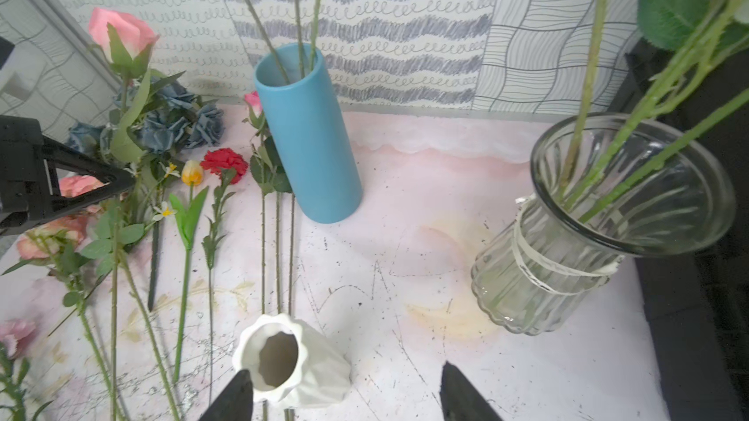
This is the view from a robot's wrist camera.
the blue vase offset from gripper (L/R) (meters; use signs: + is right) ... -0.038
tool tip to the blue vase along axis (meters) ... 0.250
